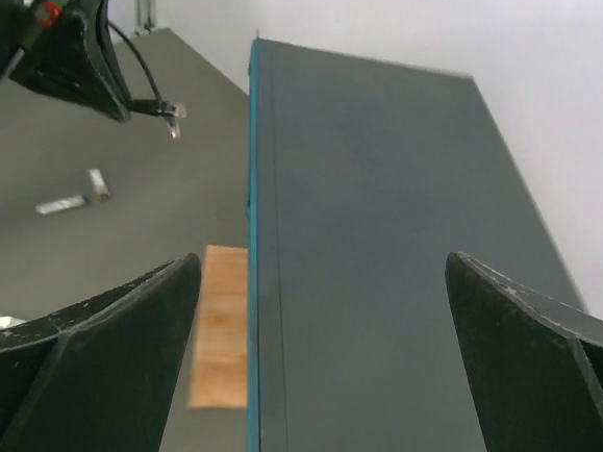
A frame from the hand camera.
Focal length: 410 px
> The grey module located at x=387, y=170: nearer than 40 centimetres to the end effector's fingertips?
yes
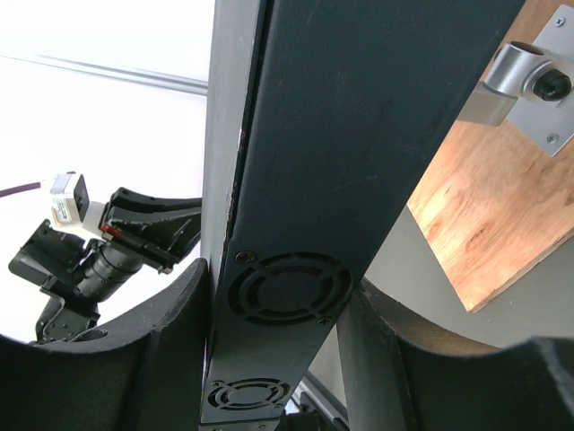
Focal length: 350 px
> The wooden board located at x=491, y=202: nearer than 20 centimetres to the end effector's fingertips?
no
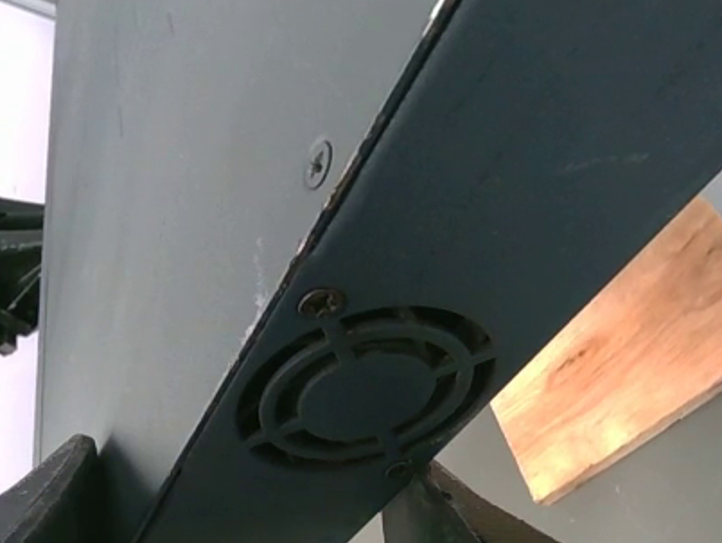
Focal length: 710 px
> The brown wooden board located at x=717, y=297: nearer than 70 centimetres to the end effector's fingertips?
yes
